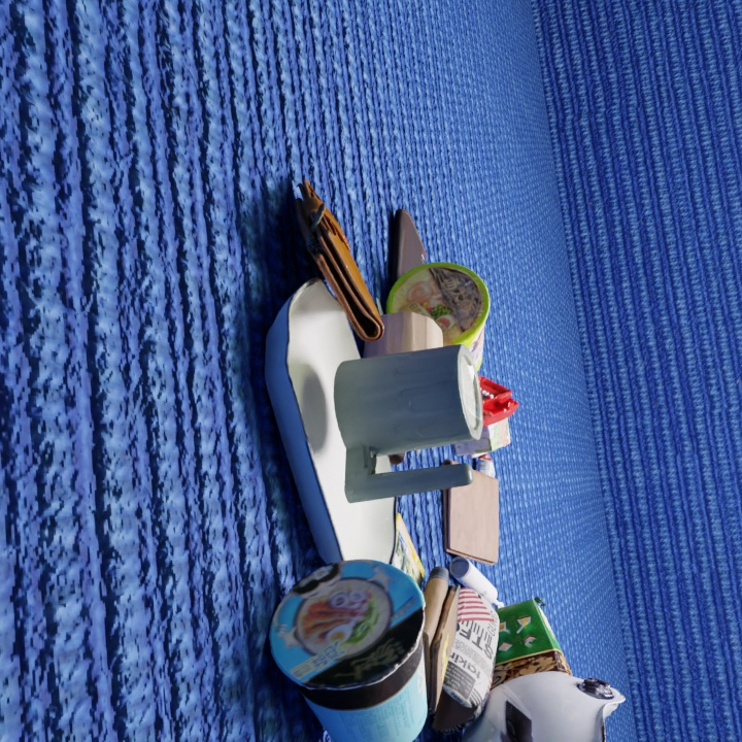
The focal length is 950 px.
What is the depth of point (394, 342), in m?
0.892
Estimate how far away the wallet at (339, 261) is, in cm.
79.5
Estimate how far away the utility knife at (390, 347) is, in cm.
102.3
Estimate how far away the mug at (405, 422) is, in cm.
75.7
